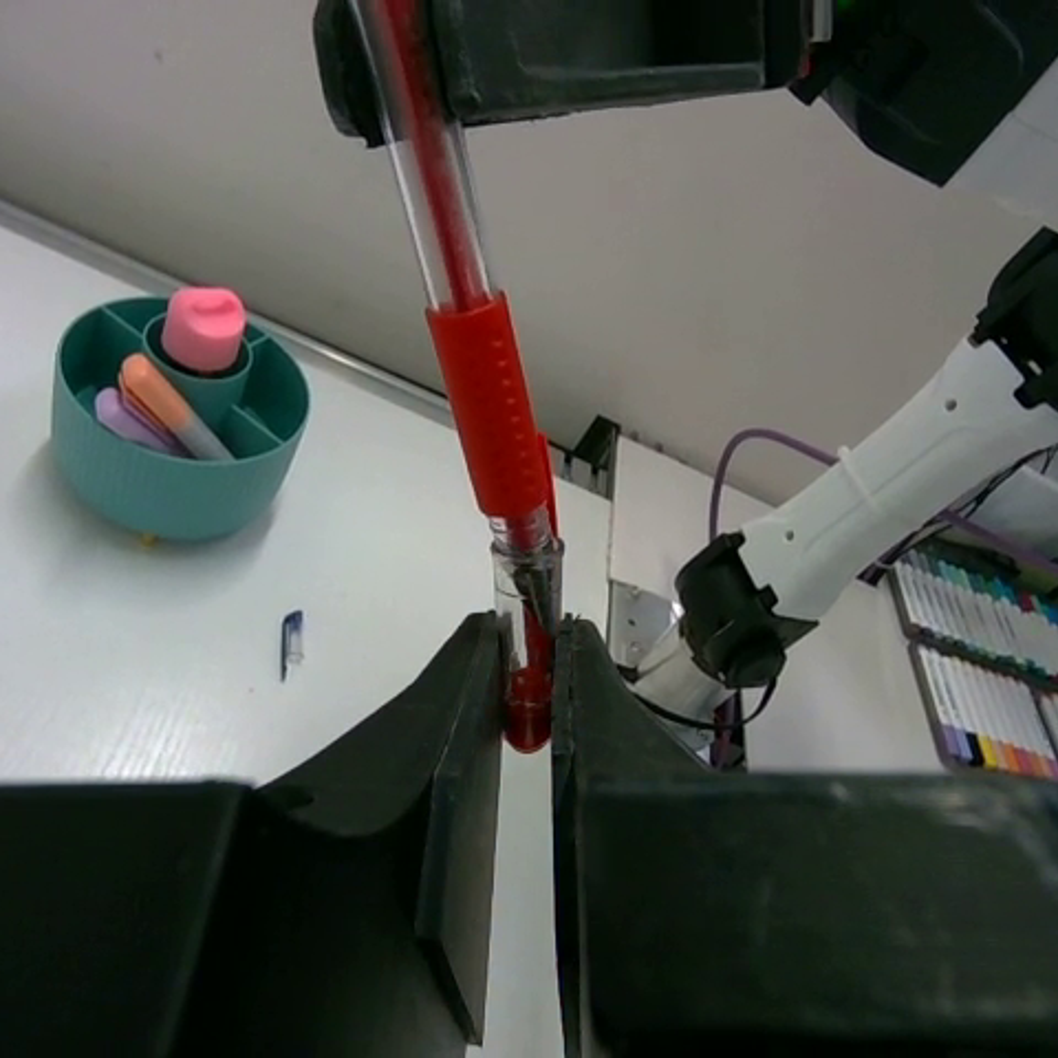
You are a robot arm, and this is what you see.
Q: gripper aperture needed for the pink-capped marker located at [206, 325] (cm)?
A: 4.4 cm
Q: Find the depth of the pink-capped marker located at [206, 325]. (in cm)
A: 48.8 cm
